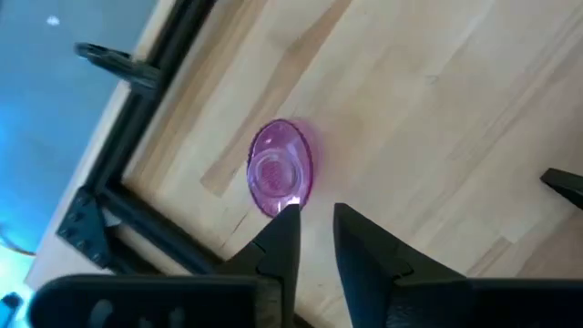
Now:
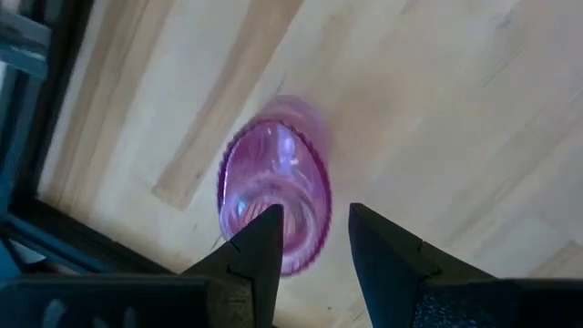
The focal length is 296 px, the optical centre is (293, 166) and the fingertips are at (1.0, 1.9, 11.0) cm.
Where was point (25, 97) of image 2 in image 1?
[136, 110]
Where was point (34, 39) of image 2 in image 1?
[150, 76]
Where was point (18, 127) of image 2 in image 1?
[126, 129]
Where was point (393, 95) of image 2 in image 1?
[367, 122]
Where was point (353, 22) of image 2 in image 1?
[342, 75]
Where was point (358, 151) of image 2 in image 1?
[342, 160]
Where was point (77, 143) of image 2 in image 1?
[156, 145]
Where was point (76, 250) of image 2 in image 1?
[142, 218]
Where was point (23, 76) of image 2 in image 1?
[139, 97]
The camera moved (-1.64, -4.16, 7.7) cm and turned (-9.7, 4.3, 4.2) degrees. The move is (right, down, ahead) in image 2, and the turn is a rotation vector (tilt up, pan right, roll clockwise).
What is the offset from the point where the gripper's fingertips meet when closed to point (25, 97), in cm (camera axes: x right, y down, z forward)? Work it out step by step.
Same point in image 1: (136, 110)
Lens distortion: small
Corrected for the turn = (136, 110) rotated by (9.7, -4.3, -4.2) degrees = (92, 66)
Disparity in x = 92 - 25 = 67 px
Pixels from centre = 92 - 293 = -201 px
Depth = (focal length · move right - pixels from centre · move ahead) / disparity = (296 · (-1.64) - (-201) · 7.7) / 67 = (-485.44 - (-1547.7)) / 67 = 1062.26 / 67 = 15.9 cm
Right of the camera ≈ -14.6 cm
Down from the camera ≈ -3.8 cm
From the fingertips = (right, down, depth) - fingertips = (-14.6, -3.8, 15.9) - (1.0, 1.9, 11.0) = (-15.6, -5.7, 4.9) cm
Between the fingers? no
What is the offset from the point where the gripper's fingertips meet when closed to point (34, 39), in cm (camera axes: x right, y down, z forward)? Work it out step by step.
Same point in image 1: (150, 76)
Lens distortion: small
Corrected for the turn = (150, 76) rotated by (9.7, -4.3, -4.2) degrees = (101, 26)
Disparity in x = 101 - 34 = 67 px
Pixels from centre = 101 - 293 = -192 px
Depth = (focal length · move right - pixels from centre · move ahead) / disparity = (296 · (-1.64) - (-192) · 7.7) / 67 = (-485.44 - (-1478.4)) / 67 = 992.96 / 67 = 14.8 cm
Right of the camera ≈ -13.1 cm
Down from the camera ≈ -6.5 cm
From the fingertips = (right, down, depth) - fingertips = (-13.1, -6.5, 14.8) - (1.0, 1.9, 11.0) = (-14.1, -8.4, 3.8) cm
Between the fingers? no
